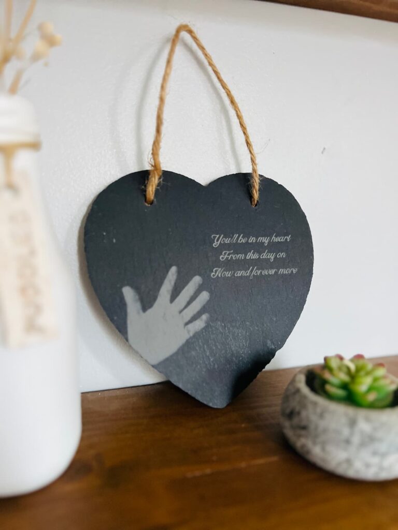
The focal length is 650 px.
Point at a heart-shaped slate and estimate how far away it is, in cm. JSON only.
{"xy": [200, 275], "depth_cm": 42.6}
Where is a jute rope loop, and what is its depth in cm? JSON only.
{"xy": [161, 108], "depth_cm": 40.1}
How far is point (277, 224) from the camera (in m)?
0.447
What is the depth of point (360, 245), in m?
0.500
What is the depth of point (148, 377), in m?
0.456
